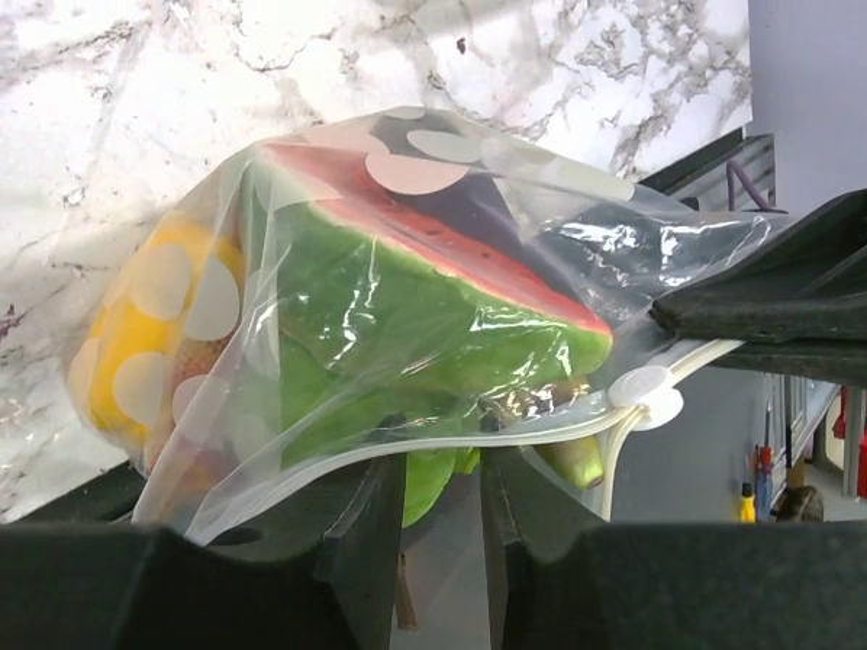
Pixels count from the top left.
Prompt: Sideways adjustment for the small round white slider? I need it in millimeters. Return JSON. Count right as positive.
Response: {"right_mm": 48}

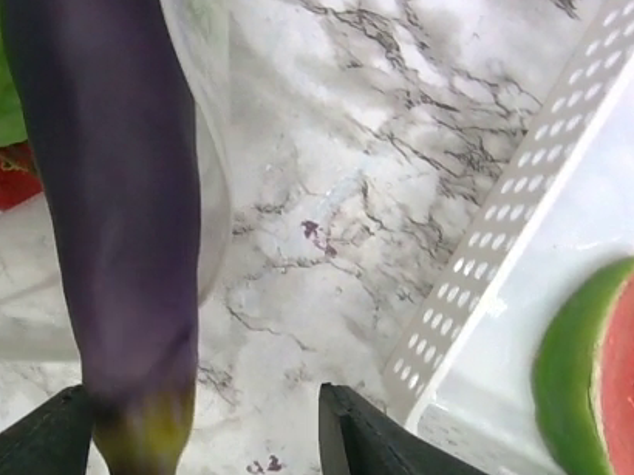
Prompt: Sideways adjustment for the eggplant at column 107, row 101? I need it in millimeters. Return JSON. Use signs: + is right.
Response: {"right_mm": -24}

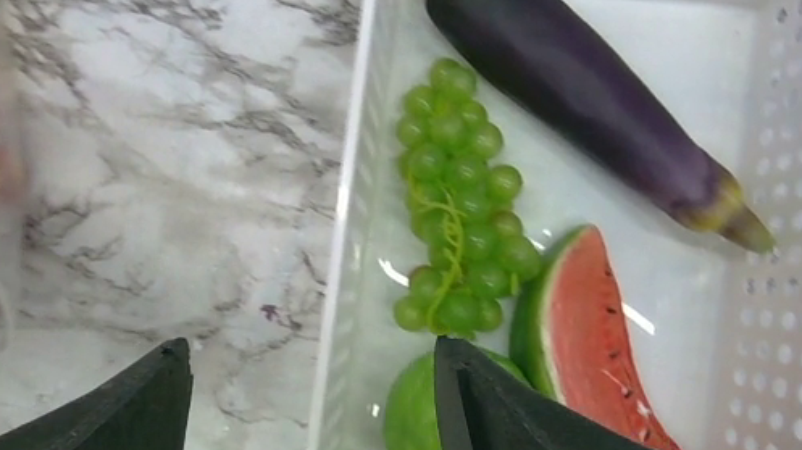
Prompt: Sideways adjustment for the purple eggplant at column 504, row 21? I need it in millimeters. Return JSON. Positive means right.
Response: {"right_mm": 85}

